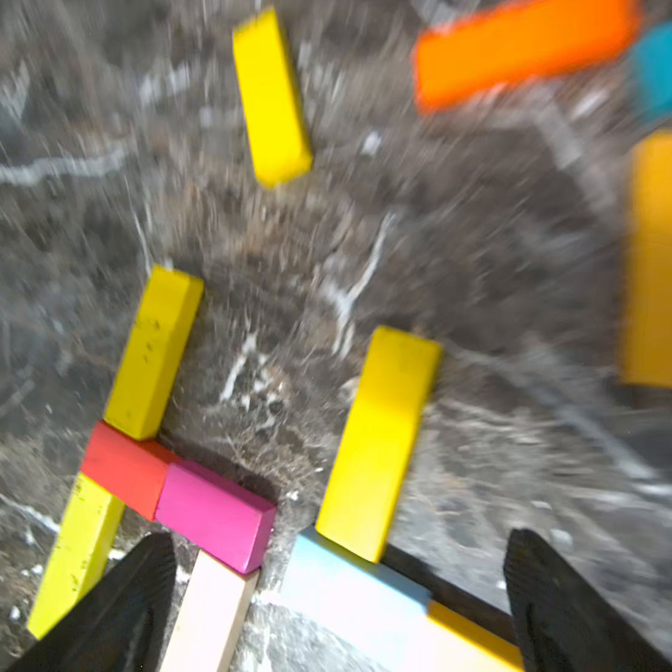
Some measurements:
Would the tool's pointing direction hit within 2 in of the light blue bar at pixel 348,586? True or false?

false

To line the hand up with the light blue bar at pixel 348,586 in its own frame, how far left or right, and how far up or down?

right 0.2 in, down 3.4 in

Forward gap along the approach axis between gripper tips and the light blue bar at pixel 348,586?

around 1.8 in

